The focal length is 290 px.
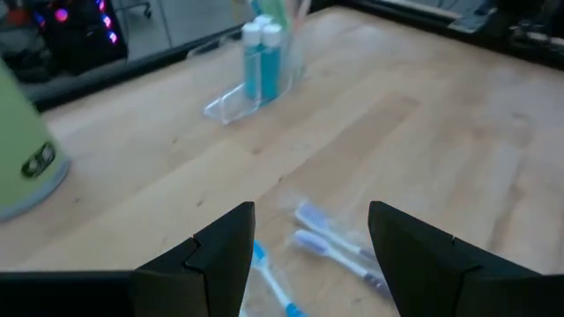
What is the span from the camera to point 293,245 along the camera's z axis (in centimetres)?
25.5

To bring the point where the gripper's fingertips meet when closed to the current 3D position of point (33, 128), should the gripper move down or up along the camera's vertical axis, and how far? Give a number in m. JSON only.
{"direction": "up", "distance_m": 0.048}

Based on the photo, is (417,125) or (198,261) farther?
(417,125)

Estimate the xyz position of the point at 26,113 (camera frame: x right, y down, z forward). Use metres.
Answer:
(-0.215, -0.040, 0.236)

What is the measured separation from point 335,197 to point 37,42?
2816 mm

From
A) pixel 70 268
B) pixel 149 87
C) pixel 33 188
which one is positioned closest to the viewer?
pixel 70 268

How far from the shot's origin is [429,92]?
0.43m

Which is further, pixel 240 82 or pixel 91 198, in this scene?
pixel 240 82

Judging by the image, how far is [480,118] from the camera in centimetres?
39.2

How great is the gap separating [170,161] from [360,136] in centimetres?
22.9

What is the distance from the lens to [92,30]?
6.689ft

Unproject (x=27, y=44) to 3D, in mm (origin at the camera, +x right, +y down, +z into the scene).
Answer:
(-1918, -876, 2115)

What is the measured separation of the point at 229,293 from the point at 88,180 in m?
0.30

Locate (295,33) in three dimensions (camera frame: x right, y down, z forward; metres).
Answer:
(0.015, -0.168, 0.374)

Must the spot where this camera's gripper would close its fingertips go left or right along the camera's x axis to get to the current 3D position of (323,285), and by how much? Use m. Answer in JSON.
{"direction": "right", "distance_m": 0.022}

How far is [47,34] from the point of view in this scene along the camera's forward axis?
6.420 ft

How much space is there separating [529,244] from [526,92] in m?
0.29

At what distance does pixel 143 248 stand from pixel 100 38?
2426 millimetres

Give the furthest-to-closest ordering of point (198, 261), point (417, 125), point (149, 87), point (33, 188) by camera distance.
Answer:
1. point (149, 87)
2. point (417, 125)
3. point (33, 188)
4. point (198, 261)

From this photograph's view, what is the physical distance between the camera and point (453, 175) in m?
0.32

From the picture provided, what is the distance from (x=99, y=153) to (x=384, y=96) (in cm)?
38.4

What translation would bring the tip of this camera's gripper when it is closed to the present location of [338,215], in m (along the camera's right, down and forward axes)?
(0.043, 0.034, 0.171)

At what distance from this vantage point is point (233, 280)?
0.258ft

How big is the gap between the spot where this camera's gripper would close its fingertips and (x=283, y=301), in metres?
0.14

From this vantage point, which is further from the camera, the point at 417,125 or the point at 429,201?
the point at 417,125

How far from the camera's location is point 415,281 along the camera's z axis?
75 mm

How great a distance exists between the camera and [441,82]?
1.484ft
